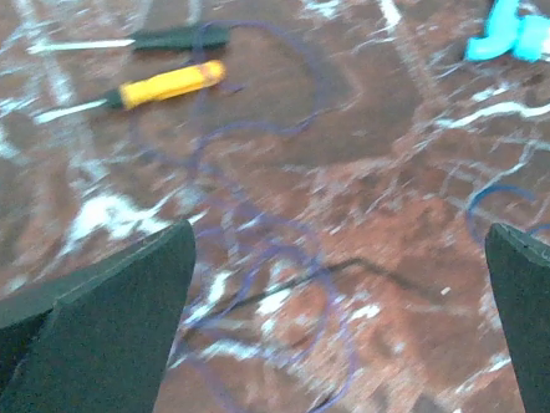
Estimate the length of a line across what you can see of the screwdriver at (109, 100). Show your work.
Physical size ≈ 14.0 cm
Opposite edges: (37, 121), (224, 69)
Apparent size = sqrt((224 - 37)^2 + (121 - 69)^2) = 194 px
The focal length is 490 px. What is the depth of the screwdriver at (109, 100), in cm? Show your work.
Depth = focal length * physical size / apparent size = 490 * 14.0 / 194 = 35.4 cm
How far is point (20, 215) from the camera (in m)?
0.328
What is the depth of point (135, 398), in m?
0.107
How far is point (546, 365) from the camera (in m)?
0.106
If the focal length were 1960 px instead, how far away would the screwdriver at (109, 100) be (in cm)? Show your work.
Depth = focal length * physical size / apparent size = 1960 * 14.0 / 194 = 141.4 cm
